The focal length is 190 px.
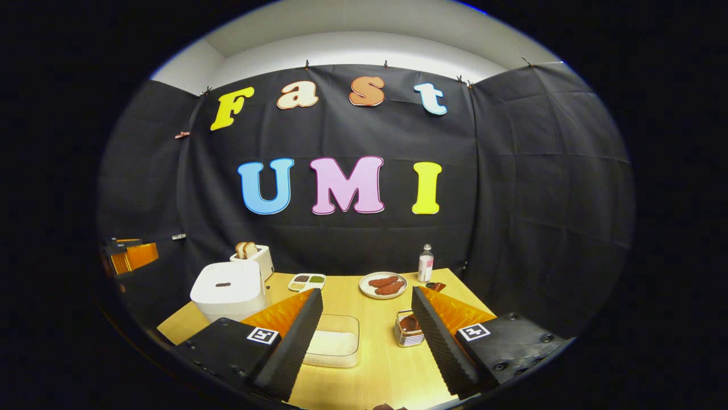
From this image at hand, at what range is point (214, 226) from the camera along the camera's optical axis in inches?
30.67

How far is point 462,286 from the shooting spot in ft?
2.097

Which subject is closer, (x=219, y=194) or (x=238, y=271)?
(x=238, y=271)

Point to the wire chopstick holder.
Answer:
[409,329]

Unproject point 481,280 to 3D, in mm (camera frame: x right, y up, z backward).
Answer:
(702, -490, -869)

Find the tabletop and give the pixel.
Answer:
(364, 393)

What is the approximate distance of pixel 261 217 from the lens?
0.838 m

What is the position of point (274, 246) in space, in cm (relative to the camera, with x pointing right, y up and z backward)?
(-48.0, -22.2, -86.7)

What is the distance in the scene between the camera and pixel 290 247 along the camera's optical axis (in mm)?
880

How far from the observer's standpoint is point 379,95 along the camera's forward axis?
2.882 feet

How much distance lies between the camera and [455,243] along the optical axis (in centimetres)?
100.9

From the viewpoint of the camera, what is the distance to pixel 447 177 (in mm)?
962

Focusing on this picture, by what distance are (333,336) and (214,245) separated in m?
0.913

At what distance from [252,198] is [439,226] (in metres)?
1.037

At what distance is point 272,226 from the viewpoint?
85.3 centimetres

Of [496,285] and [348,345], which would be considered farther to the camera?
[496,285]

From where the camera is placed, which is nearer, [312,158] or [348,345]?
[348,345]

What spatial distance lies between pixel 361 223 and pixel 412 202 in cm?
29.3

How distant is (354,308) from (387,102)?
1.160m
